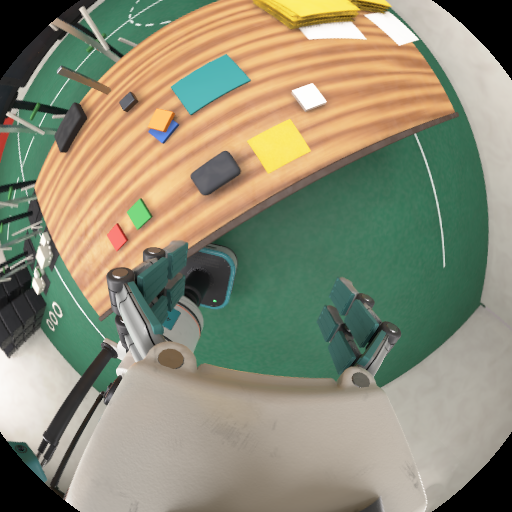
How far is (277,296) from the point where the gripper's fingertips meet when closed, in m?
1.416

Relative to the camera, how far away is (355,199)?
123.2cm

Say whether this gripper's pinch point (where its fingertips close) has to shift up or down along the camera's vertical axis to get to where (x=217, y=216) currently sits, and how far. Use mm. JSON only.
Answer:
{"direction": "up", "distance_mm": 145}

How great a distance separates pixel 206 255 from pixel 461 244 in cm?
285.6

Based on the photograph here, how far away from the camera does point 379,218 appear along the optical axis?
4.164 feet

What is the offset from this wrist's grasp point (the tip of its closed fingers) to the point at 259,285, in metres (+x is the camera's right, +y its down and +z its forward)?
(0.026, 0.211, 1.339)

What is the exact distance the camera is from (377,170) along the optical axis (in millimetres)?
1141

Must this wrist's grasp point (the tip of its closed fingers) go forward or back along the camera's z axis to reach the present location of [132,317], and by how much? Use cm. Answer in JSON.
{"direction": "back", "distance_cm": 8.9}

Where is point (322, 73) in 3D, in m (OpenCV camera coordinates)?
(0.218, -0.598, 0.376)

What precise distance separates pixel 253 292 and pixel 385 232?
1231 millimetres

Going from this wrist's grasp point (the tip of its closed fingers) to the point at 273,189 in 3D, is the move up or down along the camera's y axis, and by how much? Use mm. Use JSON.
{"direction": "up", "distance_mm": 220}

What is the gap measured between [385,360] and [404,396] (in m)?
1.044

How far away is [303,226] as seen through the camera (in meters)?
1.317

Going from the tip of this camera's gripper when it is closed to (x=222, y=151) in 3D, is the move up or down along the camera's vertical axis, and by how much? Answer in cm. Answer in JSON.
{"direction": "up", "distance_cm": 30.6}

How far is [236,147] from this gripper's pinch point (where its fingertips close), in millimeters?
483

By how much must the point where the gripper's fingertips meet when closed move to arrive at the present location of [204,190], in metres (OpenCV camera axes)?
(-0.143, -0.203, 0.329)

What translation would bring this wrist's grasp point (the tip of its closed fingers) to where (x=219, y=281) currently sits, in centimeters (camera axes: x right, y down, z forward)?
(-25.2, 15.0, 111.1)

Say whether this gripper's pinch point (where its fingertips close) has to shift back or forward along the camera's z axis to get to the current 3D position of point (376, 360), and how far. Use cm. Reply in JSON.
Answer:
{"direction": "back", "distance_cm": 8.5}

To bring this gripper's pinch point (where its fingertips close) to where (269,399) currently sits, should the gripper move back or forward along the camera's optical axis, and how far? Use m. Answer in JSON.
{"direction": "back", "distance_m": 0.109}

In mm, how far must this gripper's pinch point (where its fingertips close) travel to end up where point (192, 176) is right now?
437
